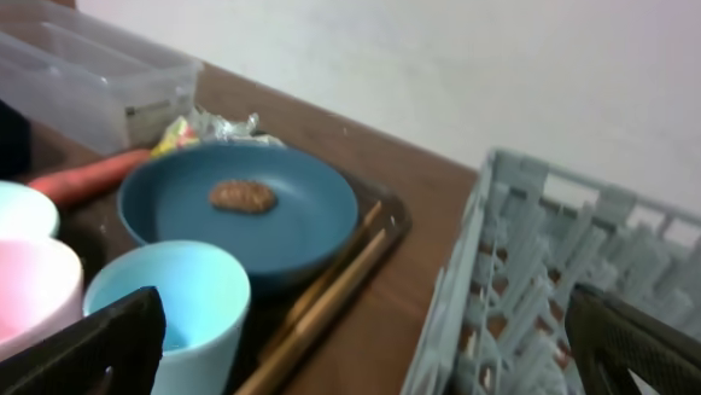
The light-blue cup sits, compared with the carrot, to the right in the photo.
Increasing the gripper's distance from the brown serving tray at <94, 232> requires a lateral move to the right.
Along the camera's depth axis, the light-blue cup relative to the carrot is closer.
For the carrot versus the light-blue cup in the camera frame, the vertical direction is up.
